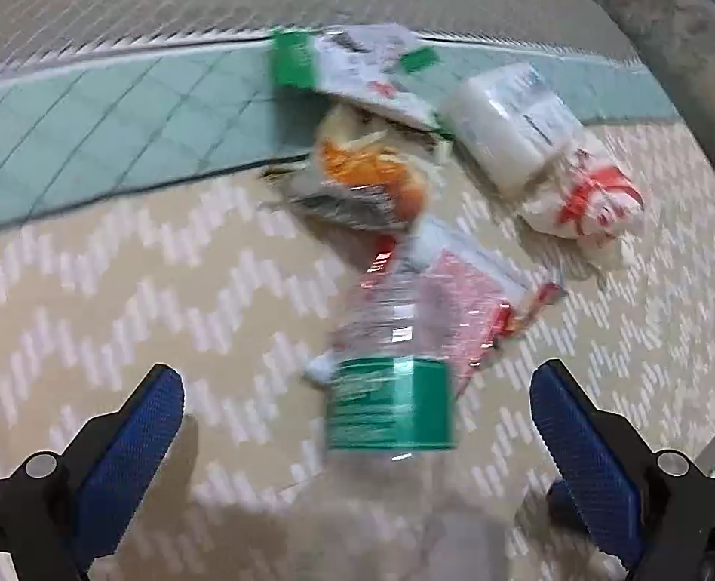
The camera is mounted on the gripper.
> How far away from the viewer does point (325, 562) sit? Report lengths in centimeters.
Close to 15.0 centimetres.
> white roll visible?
yep
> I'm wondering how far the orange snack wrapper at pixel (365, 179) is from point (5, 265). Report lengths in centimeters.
Around 14.9 centimetres, point to point.
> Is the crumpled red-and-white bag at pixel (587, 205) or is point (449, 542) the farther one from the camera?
It would be the crumpled red-and-white bag at pixel (587, 205).
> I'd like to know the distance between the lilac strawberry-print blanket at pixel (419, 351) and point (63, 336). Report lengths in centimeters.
I can't find the lilac strawberry-print blanket in this picture.
